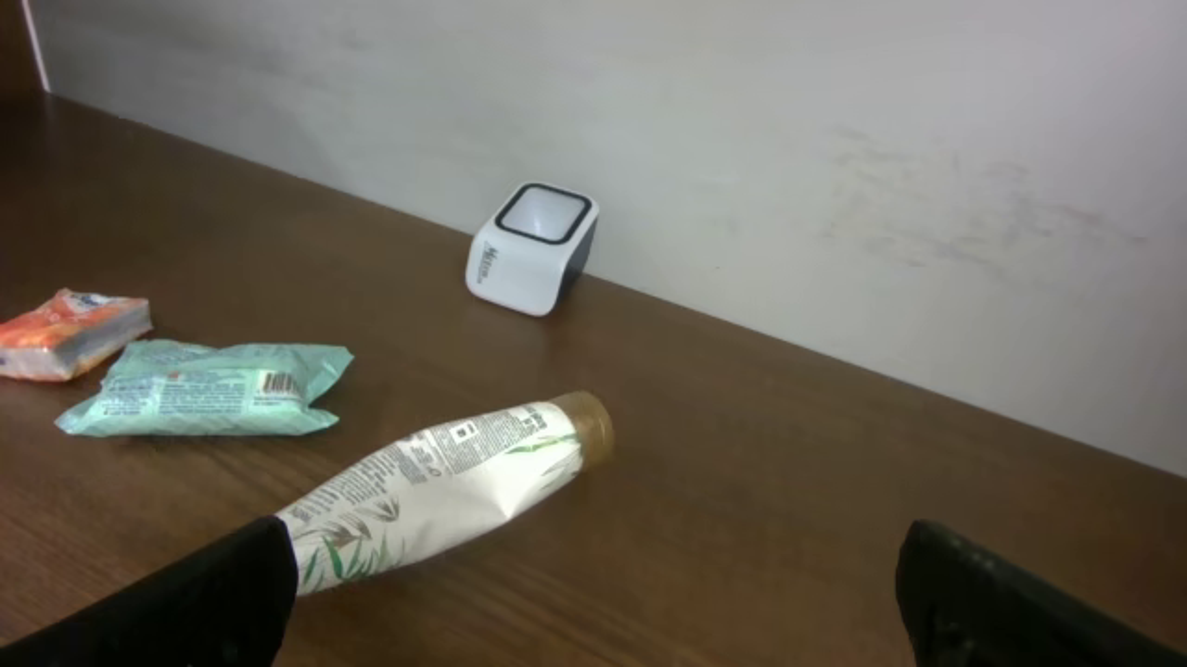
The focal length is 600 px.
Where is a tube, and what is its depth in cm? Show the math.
Location: (455, 478)
Opposite edges: (422, 430), (467, 540)
Size in pixels = sqrt((467 - 422)^2 + (540 - 430)^2) = 119 px
True size ≈ 6.1 cm
Distance = focal length * true size / size in pixels = 600 * 6.1 / 119 = 30.8 cm
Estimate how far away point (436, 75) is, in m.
0.645
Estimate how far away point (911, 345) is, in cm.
58.2
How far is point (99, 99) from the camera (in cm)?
83.7
